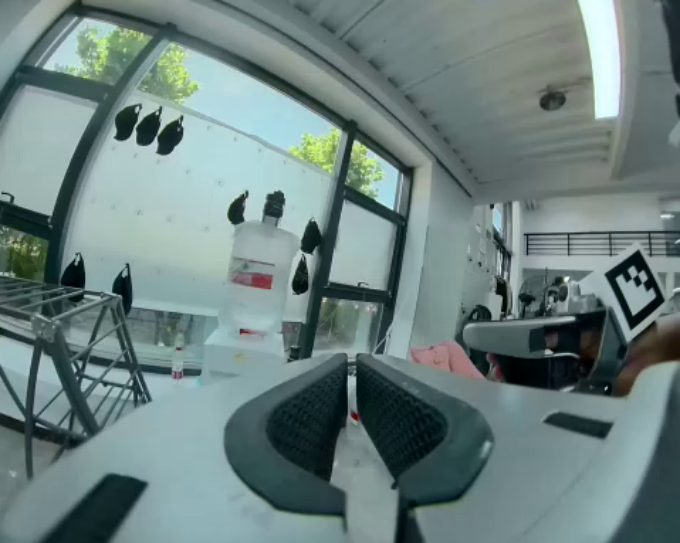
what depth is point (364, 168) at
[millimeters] 1928 millimeters
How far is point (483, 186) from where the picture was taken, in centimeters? 266.6 centimeters
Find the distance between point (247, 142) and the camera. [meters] 1.273 meters
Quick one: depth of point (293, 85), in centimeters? 135.7 centimeters
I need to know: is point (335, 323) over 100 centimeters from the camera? yep
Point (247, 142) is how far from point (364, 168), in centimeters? 110.5 centimeters
